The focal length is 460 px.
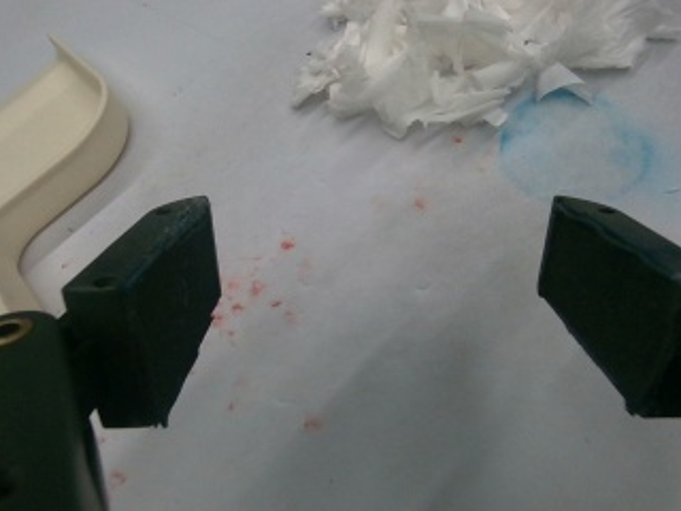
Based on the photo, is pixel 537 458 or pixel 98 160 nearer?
pixel 537 458

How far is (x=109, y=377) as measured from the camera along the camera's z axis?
76 millimetres

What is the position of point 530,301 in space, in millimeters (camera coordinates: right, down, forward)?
(52, 12, 124)

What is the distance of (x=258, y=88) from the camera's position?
196 mm

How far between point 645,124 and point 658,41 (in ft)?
0.13

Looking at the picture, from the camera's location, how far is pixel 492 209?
0.14 m

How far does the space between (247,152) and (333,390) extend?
3.91 inches

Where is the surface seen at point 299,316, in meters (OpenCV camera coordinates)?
(-0.012, 0.018, 0.139)

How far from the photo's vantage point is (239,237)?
0.16m

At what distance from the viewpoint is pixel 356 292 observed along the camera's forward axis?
0.453 ft

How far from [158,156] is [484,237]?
134 millimetres

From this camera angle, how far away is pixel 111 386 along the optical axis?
0.08 metres

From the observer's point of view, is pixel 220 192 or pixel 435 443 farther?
pixel 220 192

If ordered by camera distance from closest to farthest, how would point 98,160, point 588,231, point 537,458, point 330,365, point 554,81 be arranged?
point 588,231, point 537,458, point 330,365, point 554,81, point 98,160

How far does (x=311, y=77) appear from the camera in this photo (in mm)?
186

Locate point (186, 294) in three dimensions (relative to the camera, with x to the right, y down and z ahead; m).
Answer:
(-0.031, 0.008, 0.092)

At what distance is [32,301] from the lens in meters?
0.16

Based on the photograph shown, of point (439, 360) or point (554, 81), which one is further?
point (554, 81)

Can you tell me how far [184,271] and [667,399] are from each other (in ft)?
0.29

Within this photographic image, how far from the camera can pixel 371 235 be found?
14.6 cm

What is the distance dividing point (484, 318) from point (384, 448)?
0.04 m

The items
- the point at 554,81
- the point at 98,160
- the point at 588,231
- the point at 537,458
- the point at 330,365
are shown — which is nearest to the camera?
the point at 588,231

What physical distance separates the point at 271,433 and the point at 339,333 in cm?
3.2
